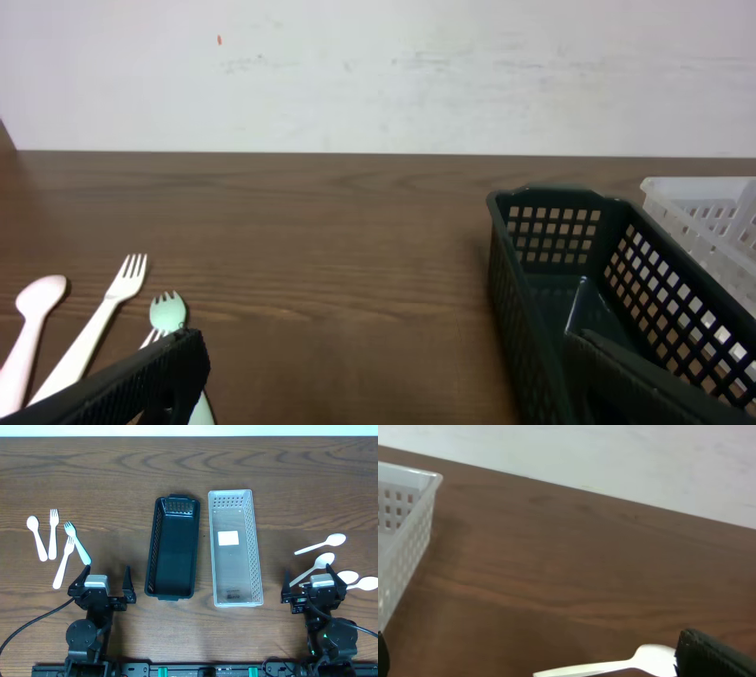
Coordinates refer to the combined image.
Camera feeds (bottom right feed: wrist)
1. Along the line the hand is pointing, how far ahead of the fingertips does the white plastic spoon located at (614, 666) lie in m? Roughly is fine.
About 0.15 metres.
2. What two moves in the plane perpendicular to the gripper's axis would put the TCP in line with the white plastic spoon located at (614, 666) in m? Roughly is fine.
I'd say 0.08 metres to the right and 0.16 metres down.
